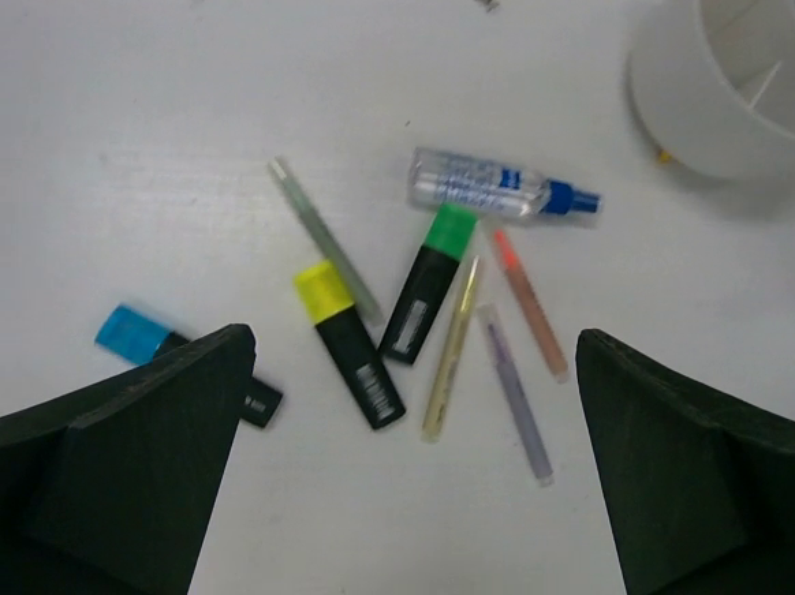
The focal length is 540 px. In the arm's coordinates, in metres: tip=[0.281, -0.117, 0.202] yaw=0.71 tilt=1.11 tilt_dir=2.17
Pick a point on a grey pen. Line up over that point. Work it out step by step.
Grey pen: pixel (295, 198)
Spot straight below the gripper: (355, 365)
Gap right in the picture: about -0.040 m
Gap up in the picture: about 0.103 m
Picture right, in the arm's axes = (cos(yaw), sin(yaw)) = (cos(0.71), sin(0.71)) = (0.758, 0.652)
Picture up, in the arm's axes = (-sin(yaw), cos(yaw)) = (-0.652, 0.758)
Move = gap right * picture right + gap up * picture up = -0.040 * (0.758, 0.652) + 0.103 * (-0.652, 0.758) = (-0.097, 0.052) m
New position = tip + move = (0.281, -0.117) + (-0.097, 0.052) = (0.184, -0.065) m
Length of the move = sqrt((-0.097)^2 + 0.052^2) = 0.110 m
Lined up before moving (within 0.02 m)? 0.110 >= 0.02, so no
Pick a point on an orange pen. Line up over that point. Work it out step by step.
Orange pen: pixel (506, 254)
Spot straight below the gripper: (355, 365)
Gap right in the picture: about 0.099 m
Gap up in the picture: about 0.075 m
Picture right, in the arm's axes = (cos(yaw), sin(yaw)) = (cos(0.71), sin(0.71)) = (0.758, 0.652)
Picture up, in the arm's axes = (-sin(yaw), cos(yaw)) = (-0.652, 0.758)
Move = gap right * picture right + gap up * picture up = 0.099 * (0.758, 0.652) + 0.075 * (-0.652, 0.758) = (0.026, 0.121) m
New position = tip + move = (0.281, -0.117) + (0.026, 0.121) = (0.307, 0.004) m
Length of the move = sqrt(0.026^2 + 0.121^2) = 0.124 m
Lined up before moving (within 0.02 m)? 0.124 >= 0.02, so no
